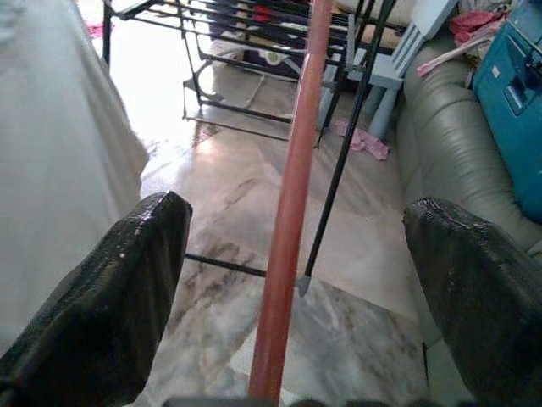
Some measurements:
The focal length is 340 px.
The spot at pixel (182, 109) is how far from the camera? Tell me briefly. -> Estimated at 145.6 centimeters.
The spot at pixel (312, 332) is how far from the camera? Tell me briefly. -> Estimated at 84.6 centimeters.
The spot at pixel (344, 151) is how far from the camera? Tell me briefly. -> Estimated at 75.9 centimeters.
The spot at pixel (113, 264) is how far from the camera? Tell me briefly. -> Estimated at 6.3 centimeters.
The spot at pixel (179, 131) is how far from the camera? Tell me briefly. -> Estimated at 134.4 centimeters.
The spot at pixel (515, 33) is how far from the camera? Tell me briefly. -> Estimated at 78.0 centimeters.
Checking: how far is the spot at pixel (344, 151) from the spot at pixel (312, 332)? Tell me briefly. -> About 44.5 centimeters apart.
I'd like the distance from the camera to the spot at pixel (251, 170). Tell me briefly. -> Looks like 123.1 centimeters.
